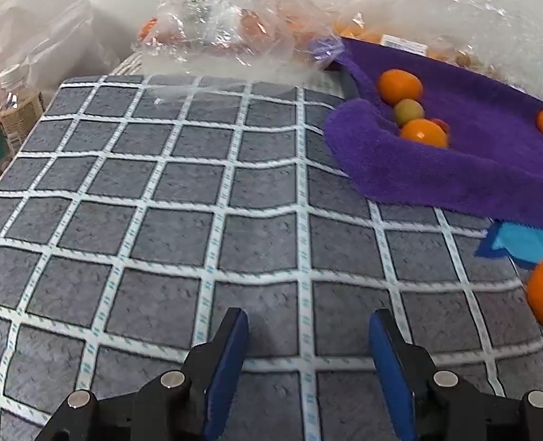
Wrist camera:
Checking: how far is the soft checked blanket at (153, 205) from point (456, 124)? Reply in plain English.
Approximately 26cm.

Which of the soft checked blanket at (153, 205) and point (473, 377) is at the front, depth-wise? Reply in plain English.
Point (473, 377) is nearer the lens.

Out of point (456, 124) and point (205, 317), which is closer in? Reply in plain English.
Point (205, 317) is nearer the lens.

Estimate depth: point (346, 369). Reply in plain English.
The camera is 11cm from point (346, 369).

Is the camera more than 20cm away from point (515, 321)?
no

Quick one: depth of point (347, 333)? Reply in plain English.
Somewhere near 12cm.

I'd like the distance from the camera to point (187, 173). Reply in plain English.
Around 18cm.

